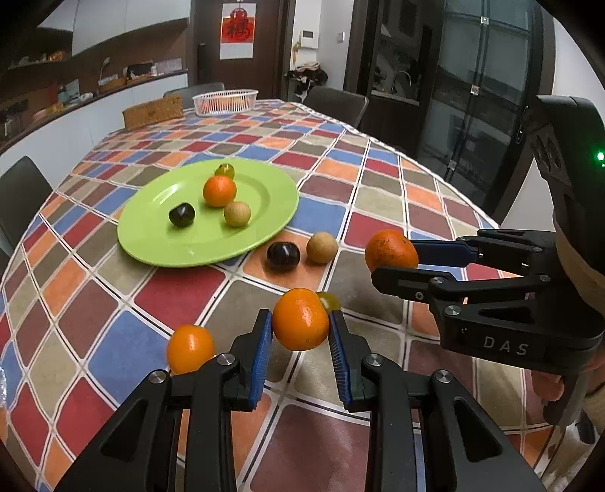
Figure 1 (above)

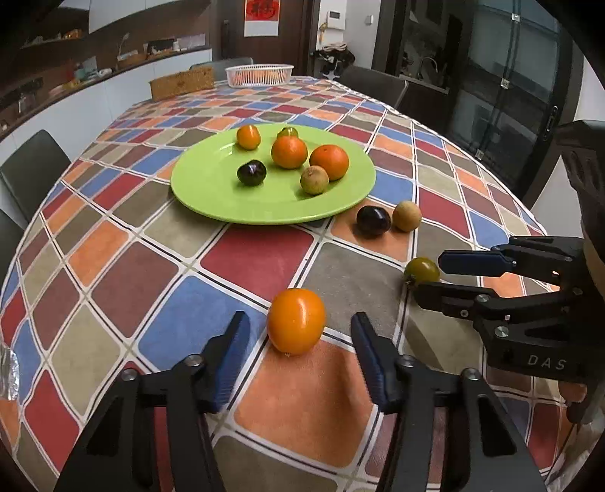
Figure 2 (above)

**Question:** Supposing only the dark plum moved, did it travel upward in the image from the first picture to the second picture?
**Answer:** yes

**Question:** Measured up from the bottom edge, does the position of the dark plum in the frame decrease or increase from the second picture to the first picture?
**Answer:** decrease

